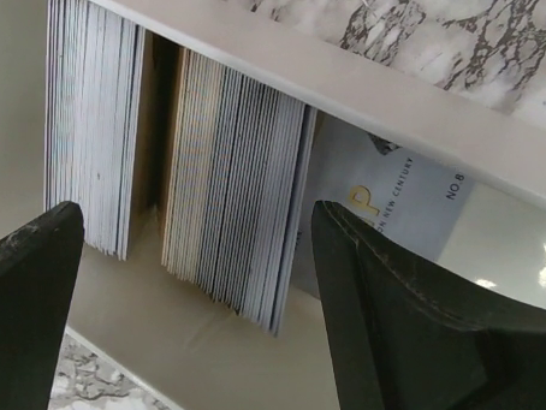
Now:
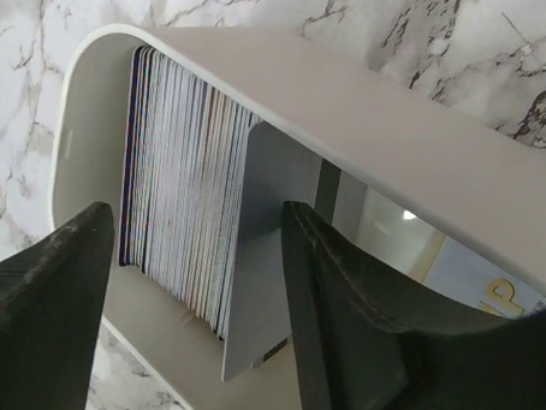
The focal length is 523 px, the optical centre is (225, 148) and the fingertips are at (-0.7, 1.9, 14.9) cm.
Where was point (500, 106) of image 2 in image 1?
[325, 27]
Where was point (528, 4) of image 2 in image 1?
out of view
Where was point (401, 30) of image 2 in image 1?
out of view
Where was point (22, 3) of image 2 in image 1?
out of view
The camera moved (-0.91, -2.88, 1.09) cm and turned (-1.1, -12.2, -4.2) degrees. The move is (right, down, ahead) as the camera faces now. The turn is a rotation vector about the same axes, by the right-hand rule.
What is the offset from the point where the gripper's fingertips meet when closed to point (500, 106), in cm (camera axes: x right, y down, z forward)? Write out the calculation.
In image 1: (325, 27)
Lens distortion: small
Without the rotation = (325, 27) rotated by (1.1, 12.2, 4.2) degrees = (458, 20)
Shift in y = 20 - 106 = -86 px
Pixels from centre = 20 - 148 = -128 px
Depth = (focal length * move down - pixels from centre * move ahead) / shift = (523 * (-2.88) - (-128) * 1.09) / (-86) = (-1506.24 - (-139.52)) / (-86) = -1366.72 / (-86) = 15.9 cm
Right of the camera = (x - centre x) * depth / focal length = (500 - 225) * 15.9 / 523 = 8.4 cm
Down from the camera = (y - centre y) * depth / focal length = (106 - 148) * 15.9 / 523 = -1.3 cm
Offset = (right, down, depth) - fingertips = (8.4, -1.3, 15.9) - (-0.7, 1.9, 14.9) = (9.1, -3.2, 1.0) cm
Between the fingers? no
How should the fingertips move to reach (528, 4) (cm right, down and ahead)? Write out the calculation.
In image 1: out of view, so can't triangulate
Depth: about 15.0 cm
Right of the camera = (x - centre x) * depth / focal length = (528 - 225) * 15.0 / 523 = 8.7 cm
Down from the camera = (y - centre y) * depth / focal length = (4 - 148) * 15.0 / 523 = -4.1 cm
Offset = (right, down, depth) - fingertips = (8.7, -4.1, 15.0) - (-0.7, 1.9, 14.9) = (9.4, -6.0, 0.1) cm
Between the fingers? no
